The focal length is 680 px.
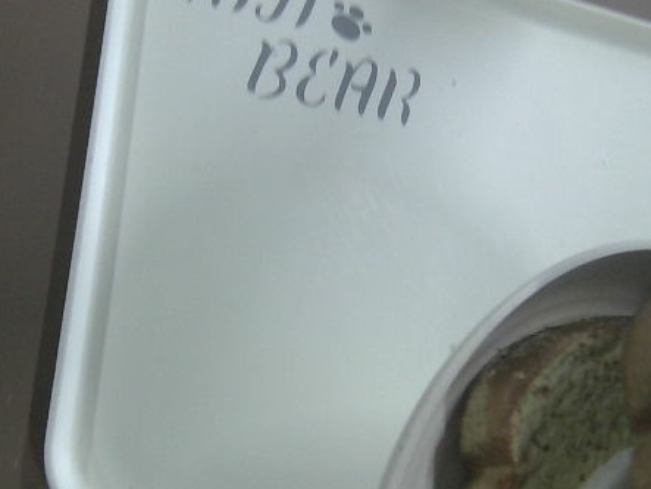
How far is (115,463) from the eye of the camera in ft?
0.785

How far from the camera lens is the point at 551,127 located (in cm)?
36.1

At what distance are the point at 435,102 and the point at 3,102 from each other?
7.63 inches

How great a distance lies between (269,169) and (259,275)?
0.159 feet

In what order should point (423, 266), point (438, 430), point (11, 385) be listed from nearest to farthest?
point (438, 430)
point (11, 385)
point (423, 266)

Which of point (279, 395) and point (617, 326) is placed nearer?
point (617, 326)

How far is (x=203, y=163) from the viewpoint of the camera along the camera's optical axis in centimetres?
28.9

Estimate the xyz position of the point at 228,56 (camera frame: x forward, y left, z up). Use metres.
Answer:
(0.309, 0.043, 0.084)

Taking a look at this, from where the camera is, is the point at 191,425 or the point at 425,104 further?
the point at 425,104

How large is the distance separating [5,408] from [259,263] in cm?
11.0

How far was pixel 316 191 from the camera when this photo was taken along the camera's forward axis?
11.94 inches

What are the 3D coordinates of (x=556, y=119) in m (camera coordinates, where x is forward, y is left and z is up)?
(0.363, -0.120, 0.065)

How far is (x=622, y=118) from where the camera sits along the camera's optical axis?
380 mm

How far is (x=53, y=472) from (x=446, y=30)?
0.897 ft

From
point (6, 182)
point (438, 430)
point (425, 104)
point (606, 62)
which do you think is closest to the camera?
point (438, 430)

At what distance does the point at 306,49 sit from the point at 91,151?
0.373 ft

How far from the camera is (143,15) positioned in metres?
0.301

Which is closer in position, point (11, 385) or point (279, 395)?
point (11, 385)

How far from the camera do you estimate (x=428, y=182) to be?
1.063 ft

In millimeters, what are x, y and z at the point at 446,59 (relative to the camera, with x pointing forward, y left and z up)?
(350, -60, 92)

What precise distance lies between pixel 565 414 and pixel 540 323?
0.111ft

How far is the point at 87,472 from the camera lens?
234 mm

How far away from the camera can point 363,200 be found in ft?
1.016
